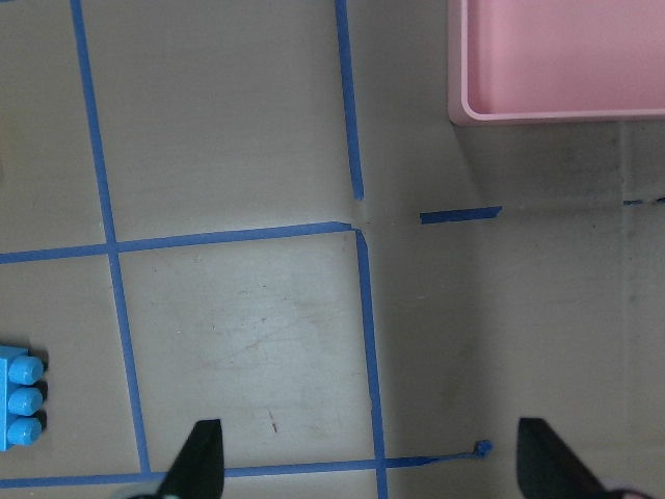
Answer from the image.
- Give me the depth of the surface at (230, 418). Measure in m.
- 0.483 metres.
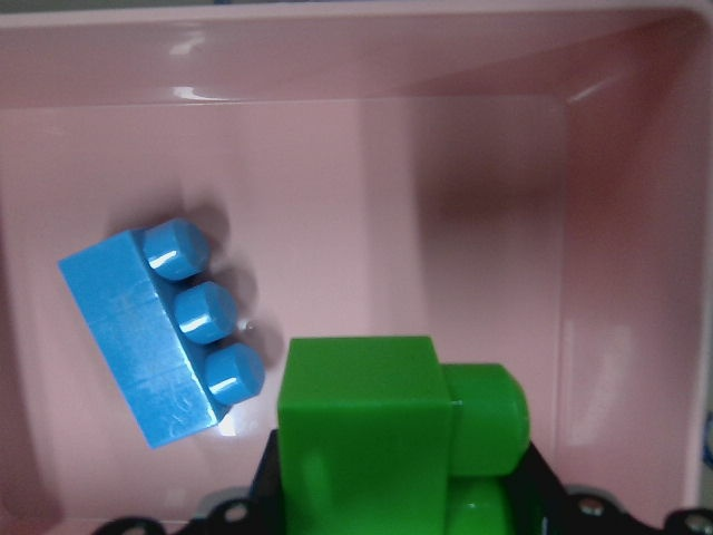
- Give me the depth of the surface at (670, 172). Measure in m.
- 0.179 metres.
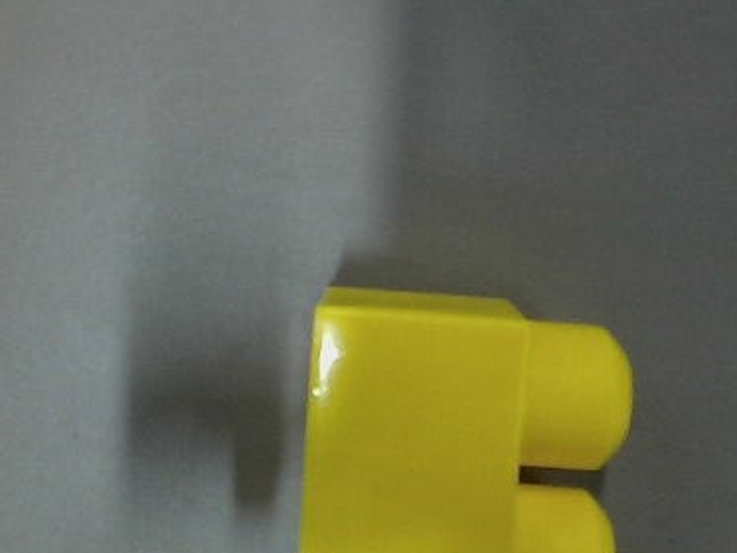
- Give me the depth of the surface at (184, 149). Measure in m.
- 0.185 metres.
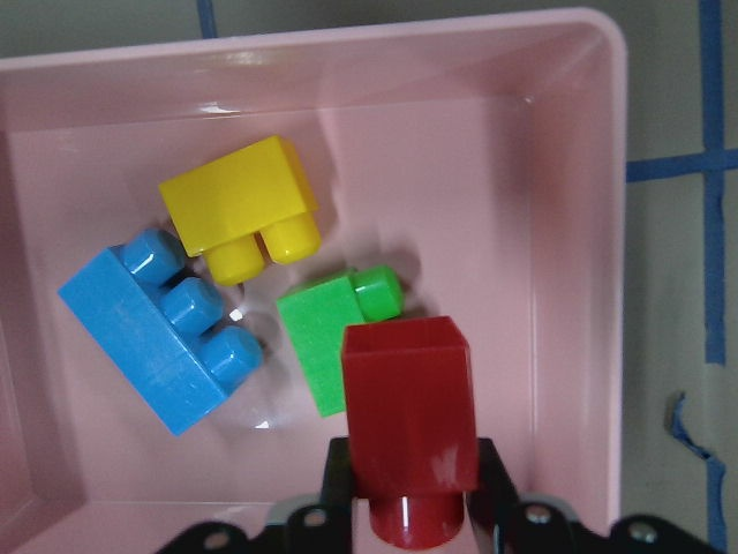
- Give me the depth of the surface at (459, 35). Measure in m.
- 0.168 metres.
